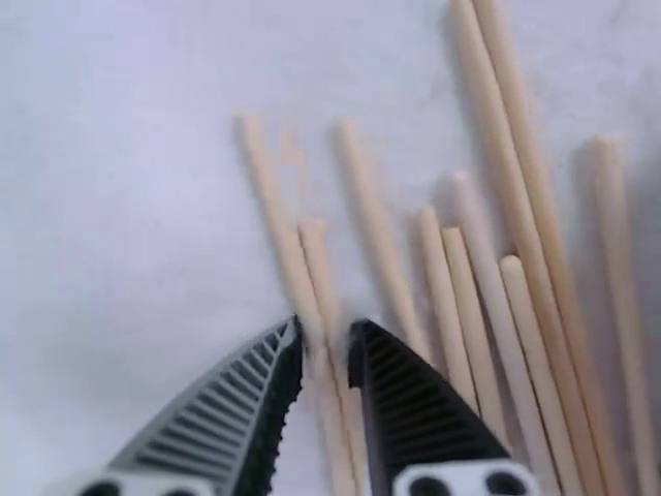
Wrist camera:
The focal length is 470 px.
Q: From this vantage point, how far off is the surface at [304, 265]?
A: Its depth is about 11.8 centimetres.
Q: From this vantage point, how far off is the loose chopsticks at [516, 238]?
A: Its depth is about 11.3 centimetres.
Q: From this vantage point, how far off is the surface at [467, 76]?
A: Its depth is about 10.6 centimetres.
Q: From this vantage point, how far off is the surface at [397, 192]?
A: Its depth is about 11.3 centimetres.
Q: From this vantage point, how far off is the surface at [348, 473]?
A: Its depth is about 13.1 centimetres.
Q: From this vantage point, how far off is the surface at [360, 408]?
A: Its depth is about 12.6 centimetres.
